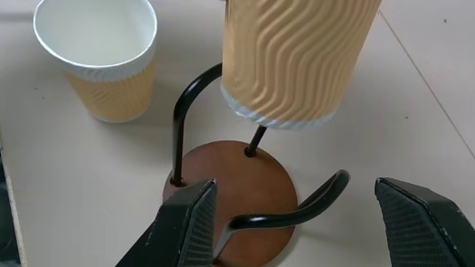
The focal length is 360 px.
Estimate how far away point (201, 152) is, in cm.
29.4
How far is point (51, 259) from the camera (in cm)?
24.4
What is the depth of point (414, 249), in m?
0.08
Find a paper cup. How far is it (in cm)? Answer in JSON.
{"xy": [95, 25], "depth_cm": 26.6}
